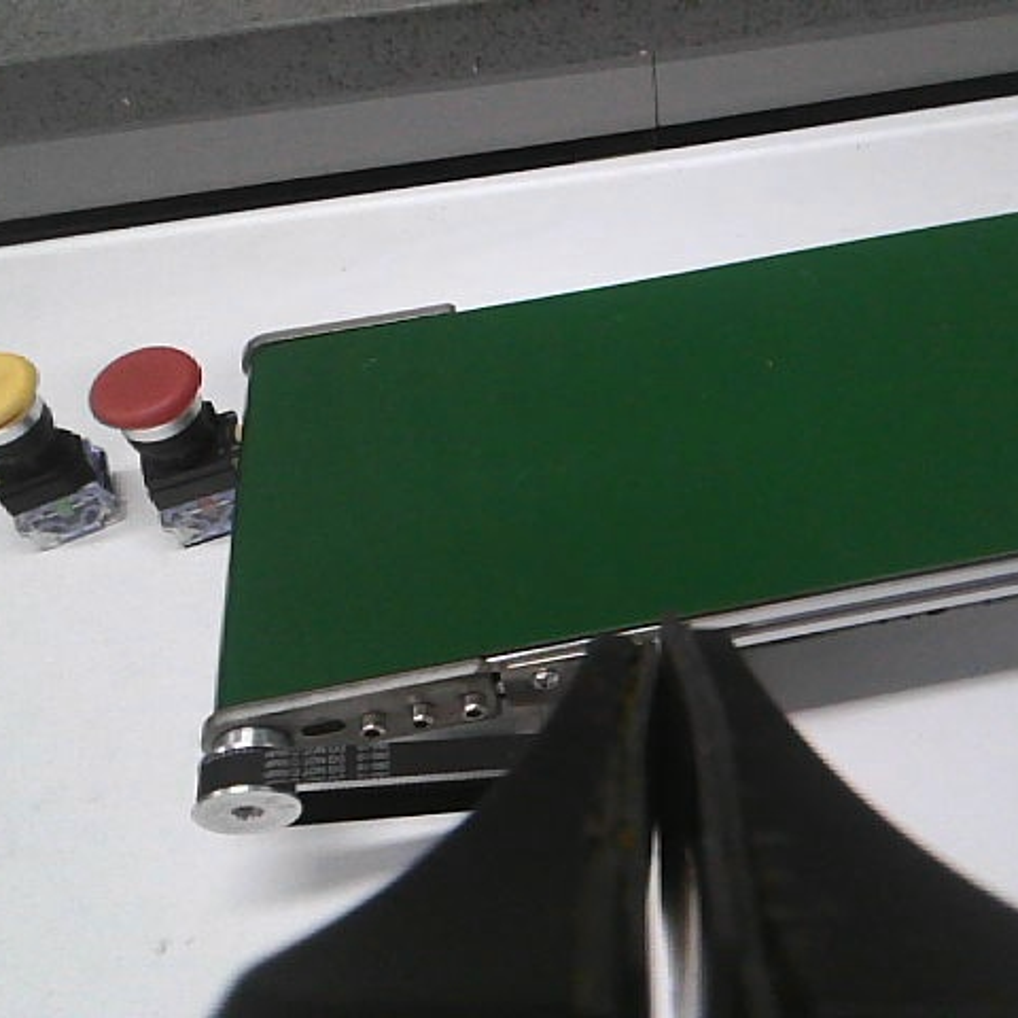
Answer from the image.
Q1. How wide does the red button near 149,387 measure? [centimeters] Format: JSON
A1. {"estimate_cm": 3.8}

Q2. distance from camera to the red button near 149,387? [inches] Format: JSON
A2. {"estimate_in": 14.6}

